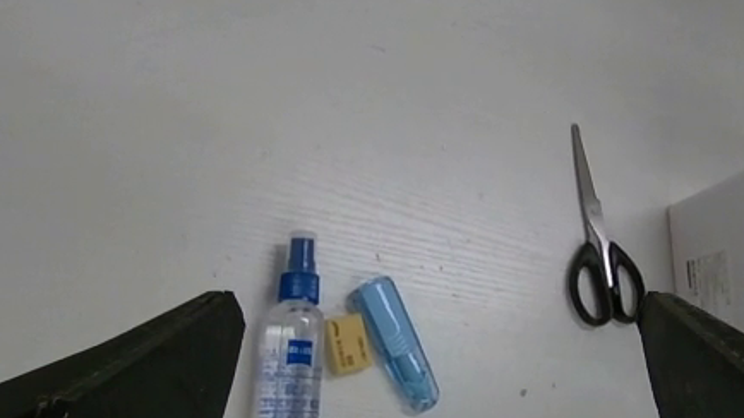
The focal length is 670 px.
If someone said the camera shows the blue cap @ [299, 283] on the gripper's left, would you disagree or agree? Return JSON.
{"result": "agree"}
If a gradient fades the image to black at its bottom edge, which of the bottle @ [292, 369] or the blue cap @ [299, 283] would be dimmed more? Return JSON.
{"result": "the bottle"}
